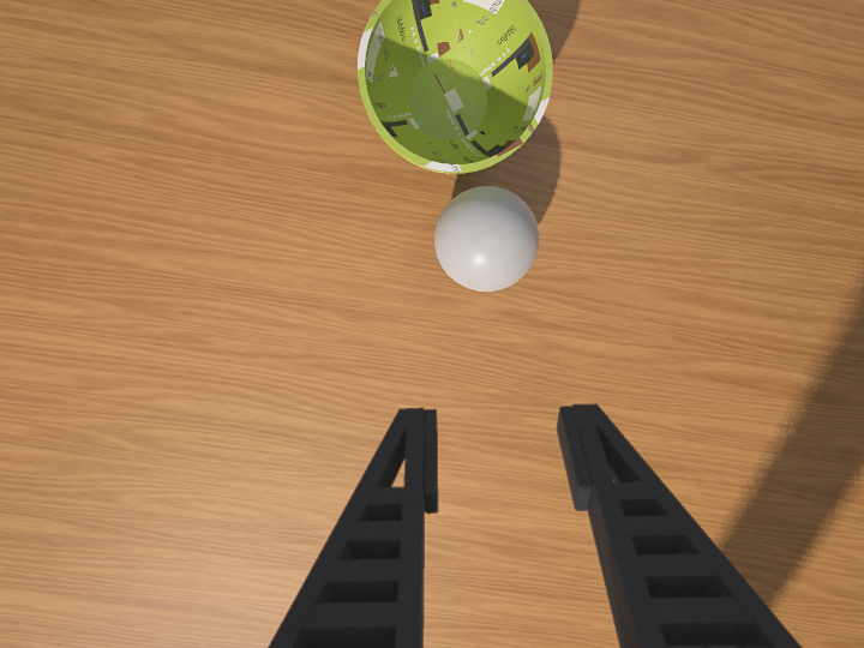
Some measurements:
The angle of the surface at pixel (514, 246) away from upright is 66°.
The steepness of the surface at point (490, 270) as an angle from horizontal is 37°.
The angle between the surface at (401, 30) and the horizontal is 65°.
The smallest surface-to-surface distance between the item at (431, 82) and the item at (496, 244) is 1 centimeter.
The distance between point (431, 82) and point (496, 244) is 13 centimeters.
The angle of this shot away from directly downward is 7°.
